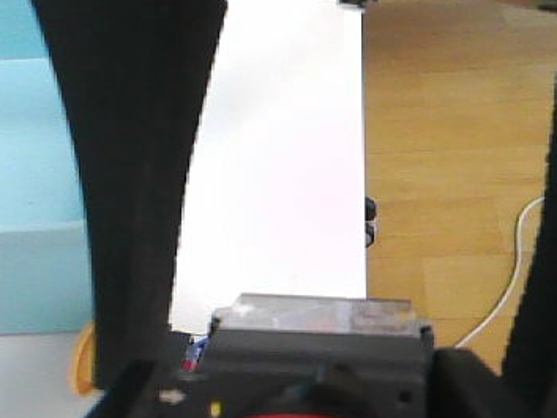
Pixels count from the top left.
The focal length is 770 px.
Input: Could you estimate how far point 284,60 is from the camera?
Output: 54.0 centimetres
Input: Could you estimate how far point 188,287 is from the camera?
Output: 43.2 centimetres
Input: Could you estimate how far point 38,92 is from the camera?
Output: 54.5 centimetres
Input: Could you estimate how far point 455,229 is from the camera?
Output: 143.1 centimetres
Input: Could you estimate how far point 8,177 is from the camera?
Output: 49.5 centimetres
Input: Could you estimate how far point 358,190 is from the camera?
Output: 46.3 centimetres
